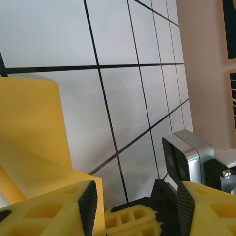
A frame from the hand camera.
### gap between jaw tips and the paper located at (22, 128)?
A: 2.1 inches
B: 3.5 inches
B: 3.5 inches

